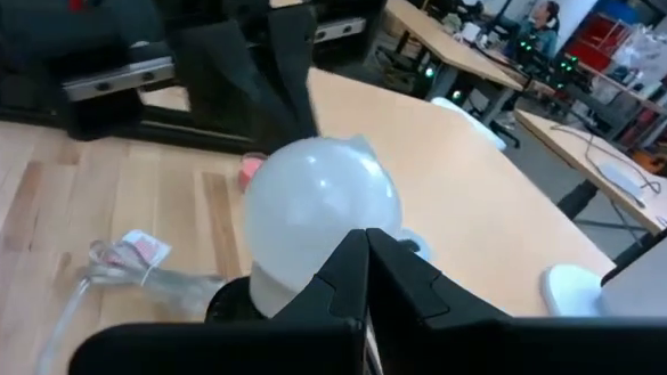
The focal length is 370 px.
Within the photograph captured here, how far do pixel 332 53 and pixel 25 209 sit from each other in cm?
37.9

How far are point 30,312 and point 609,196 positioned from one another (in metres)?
1.503

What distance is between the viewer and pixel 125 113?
0.193m

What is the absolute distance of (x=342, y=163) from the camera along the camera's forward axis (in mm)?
140

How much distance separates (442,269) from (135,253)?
445mm

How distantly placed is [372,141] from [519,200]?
0.431m

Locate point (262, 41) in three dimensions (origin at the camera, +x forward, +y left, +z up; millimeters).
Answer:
(193, 37, 76)

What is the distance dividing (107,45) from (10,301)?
29.5 centimetres

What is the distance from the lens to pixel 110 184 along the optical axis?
467 millimetres

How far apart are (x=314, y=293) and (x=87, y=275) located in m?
0.392

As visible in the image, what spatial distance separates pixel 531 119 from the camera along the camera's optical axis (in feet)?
5.122

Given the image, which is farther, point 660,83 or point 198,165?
point 660,83

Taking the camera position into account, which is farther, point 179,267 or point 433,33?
point 433,33

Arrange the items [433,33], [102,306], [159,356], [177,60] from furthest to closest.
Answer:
1. [433,33]
2. [102,306]
3. [177,60]
4. [159,356]

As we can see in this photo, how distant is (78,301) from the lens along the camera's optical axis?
1.140 feet

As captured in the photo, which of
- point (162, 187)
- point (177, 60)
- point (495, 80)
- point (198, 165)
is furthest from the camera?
point (495, 80)

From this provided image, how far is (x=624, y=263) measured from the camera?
2.009 feet

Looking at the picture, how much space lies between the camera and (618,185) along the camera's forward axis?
1.269 metres

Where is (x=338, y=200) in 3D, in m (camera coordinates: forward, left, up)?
(0.135, -0.002, -0.004)

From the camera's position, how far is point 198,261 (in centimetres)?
43.5

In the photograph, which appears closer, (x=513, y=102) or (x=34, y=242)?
(x=34, y=242)

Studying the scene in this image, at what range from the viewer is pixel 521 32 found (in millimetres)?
3224

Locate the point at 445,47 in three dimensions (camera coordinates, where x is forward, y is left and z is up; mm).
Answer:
(2627, -800, 1004)
